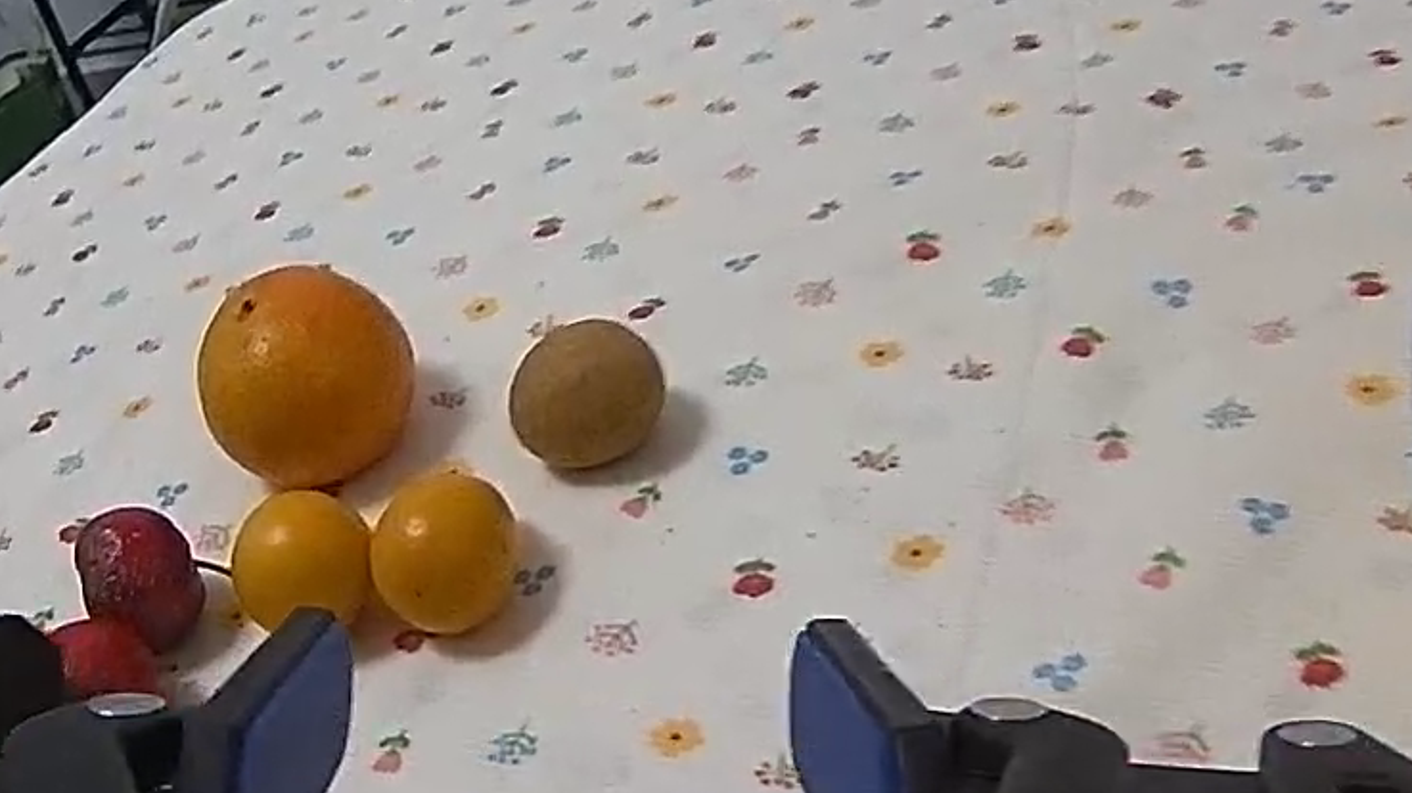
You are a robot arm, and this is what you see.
If you scanned the image starting at its right edge, which would you reach last, the brown round fruit at (583, 407) or the large orange at (307, 372)?
the large orange
In a horizontally flipped copy of this photo, is the brown round fruit at (583, 407) to the right or left of the large orange at (307, 372)?
left
